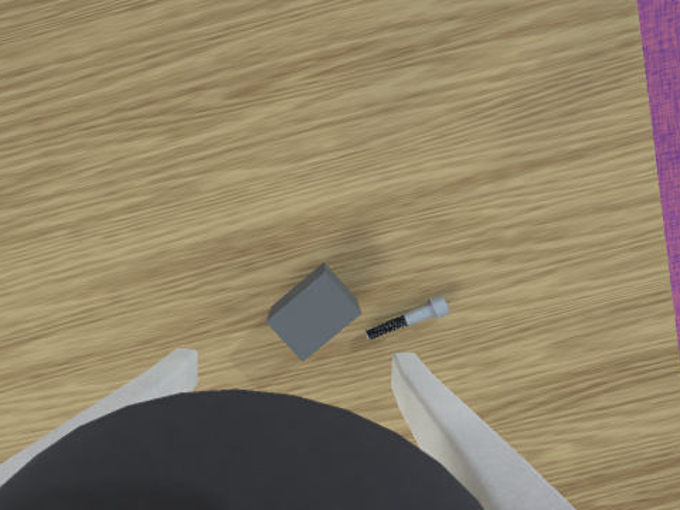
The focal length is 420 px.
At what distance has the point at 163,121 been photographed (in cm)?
22.4

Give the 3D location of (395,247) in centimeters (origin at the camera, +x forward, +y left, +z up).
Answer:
(24.3, -3.2, 0.5)

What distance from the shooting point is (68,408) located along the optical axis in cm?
24.9

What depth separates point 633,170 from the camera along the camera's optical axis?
0.798 feet

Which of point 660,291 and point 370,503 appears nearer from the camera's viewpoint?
point 370,503

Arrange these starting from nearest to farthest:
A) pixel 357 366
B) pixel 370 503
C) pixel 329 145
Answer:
pixel 370 503
pixel 329 145
pixel 357 366

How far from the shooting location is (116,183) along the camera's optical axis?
228 mm

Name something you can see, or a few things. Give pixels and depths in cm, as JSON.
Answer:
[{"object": "block", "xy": [313, 312], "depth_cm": 21.8}, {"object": "bolt", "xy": [412, 318], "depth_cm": 24.0}]

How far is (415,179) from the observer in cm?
23.7

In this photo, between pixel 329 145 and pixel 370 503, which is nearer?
pixel 370 503

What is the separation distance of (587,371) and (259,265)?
0.207m

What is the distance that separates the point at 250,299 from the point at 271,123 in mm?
100

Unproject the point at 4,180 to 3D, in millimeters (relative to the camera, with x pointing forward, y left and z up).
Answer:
(225, 186, 41)

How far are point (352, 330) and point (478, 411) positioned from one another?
94mm

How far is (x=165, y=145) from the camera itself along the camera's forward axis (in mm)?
227

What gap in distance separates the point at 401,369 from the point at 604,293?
0.181m

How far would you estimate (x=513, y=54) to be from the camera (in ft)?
0.752

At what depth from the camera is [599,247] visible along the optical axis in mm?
250
